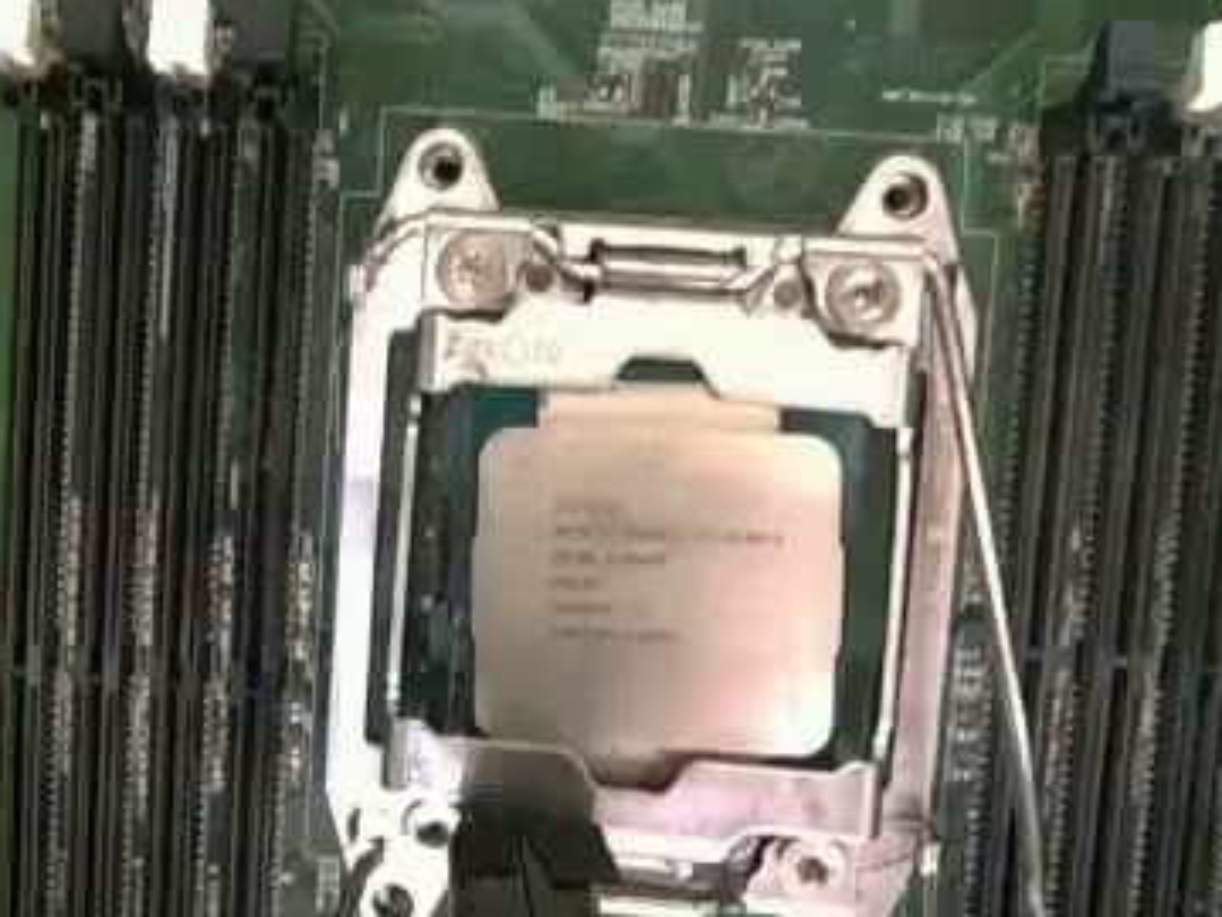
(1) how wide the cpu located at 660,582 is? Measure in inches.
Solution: 1.8
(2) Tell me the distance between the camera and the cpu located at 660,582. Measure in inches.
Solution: 6.4
